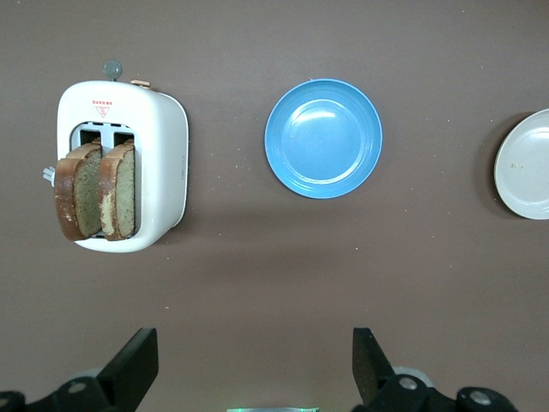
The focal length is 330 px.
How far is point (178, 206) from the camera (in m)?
0.535
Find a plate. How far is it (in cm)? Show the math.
Position in the image: (322, 130)
Edges: (323, 79), (323, 197)
Size in the image = 197 - 79 = 118 px
Real size ~ 19.6 cm
Depth = focal length * real size / size in the image = 330 * 19.6 / 118 = 54.8 cm
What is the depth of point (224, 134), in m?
0.573
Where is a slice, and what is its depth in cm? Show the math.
Position in the image: (117, 166)
Edges: (116, 146), (117, 240)
Size in the image = sqrt((117 - 116)**2 + (240 - 146)**2) = 94 px
Real size ~ 10.9 cm
Depth = focal length * real size / size in the image = 330 * 10.9 / 94 = 38.3 cm
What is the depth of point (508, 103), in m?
0.579
